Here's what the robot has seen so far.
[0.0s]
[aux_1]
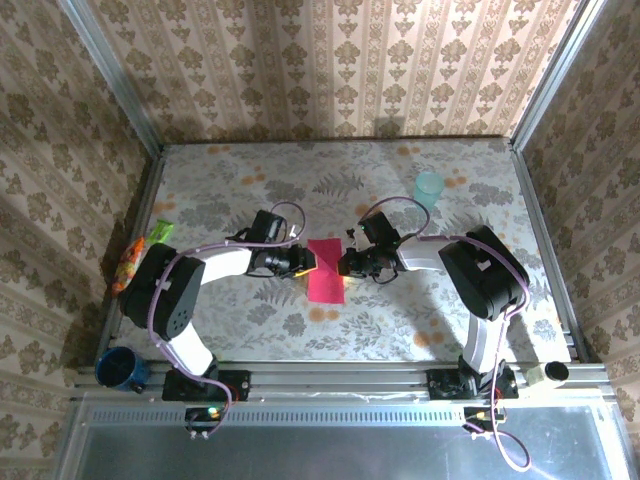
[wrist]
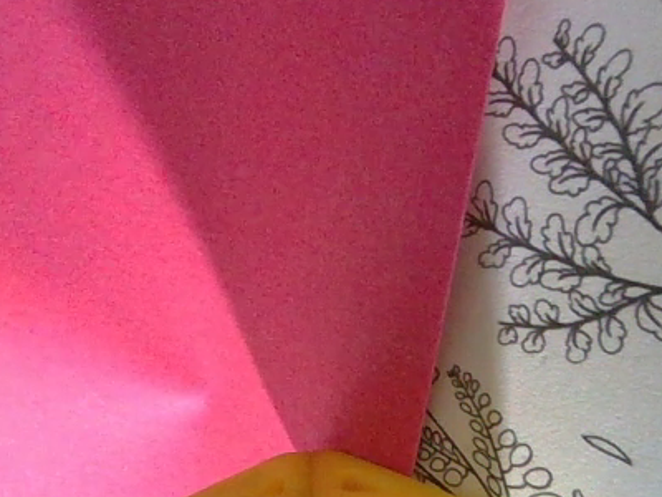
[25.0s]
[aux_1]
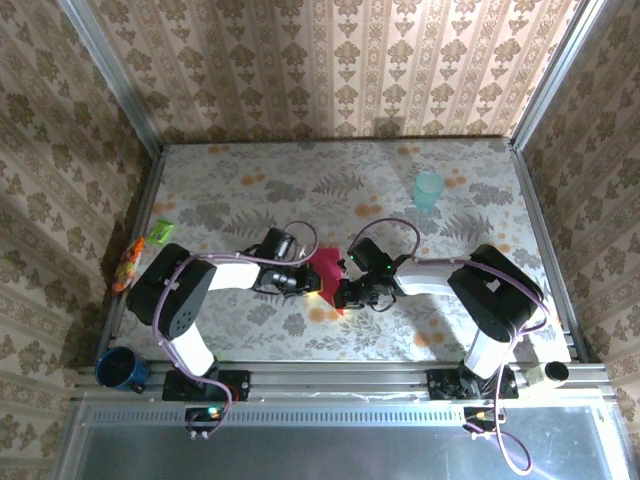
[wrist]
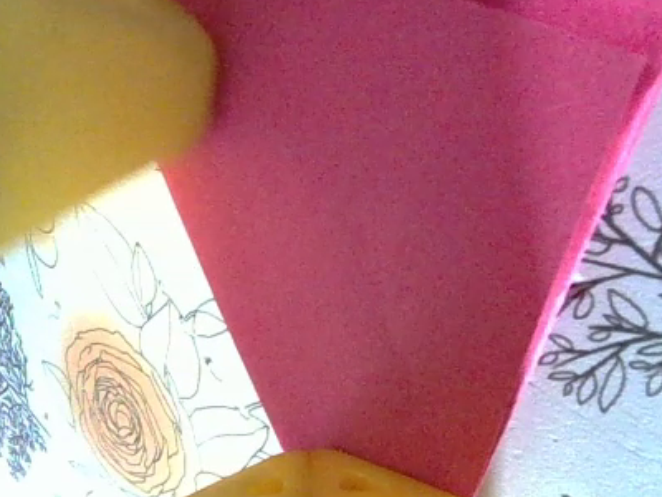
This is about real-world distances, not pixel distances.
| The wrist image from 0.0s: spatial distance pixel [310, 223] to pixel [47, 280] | 5.4 centimeters |
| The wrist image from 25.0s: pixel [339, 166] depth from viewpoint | 7.4 centimeters |
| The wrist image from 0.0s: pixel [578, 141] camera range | 6.5 centimeters |
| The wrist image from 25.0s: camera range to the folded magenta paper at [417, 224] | 7.0 centimeters |
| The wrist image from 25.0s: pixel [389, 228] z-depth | 7.2 centimeters |
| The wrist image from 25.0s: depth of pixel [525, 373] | 6.9 centimeters |
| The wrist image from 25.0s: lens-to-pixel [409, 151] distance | 6.8 centimeters |
